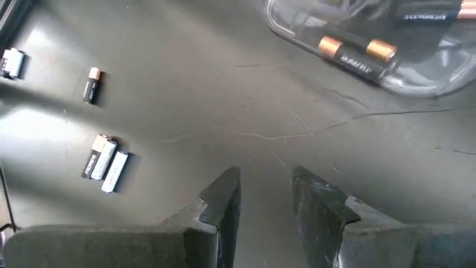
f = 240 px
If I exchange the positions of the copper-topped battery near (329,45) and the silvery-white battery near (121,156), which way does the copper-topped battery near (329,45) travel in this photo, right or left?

left

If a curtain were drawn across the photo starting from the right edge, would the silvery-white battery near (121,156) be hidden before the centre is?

no

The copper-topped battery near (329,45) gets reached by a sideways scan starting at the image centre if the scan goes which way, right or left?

right

